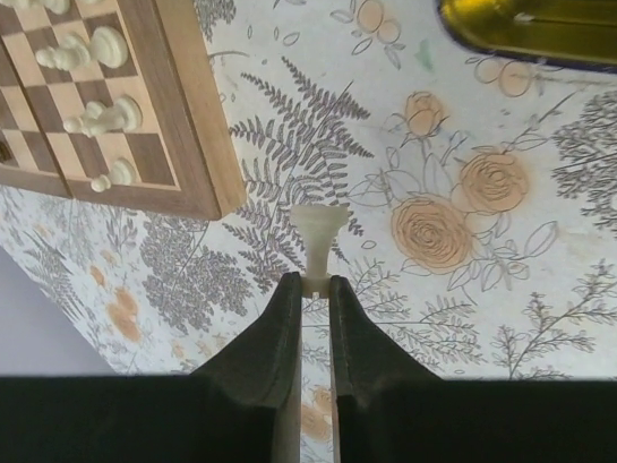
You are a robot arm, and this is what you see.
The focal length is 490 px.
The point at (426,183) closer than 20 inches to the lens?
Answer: yes
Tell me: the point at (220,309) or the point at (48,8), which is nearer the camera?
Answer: point at (48,8)
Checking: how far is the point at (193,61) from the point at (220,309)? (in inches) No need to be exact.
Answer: 7
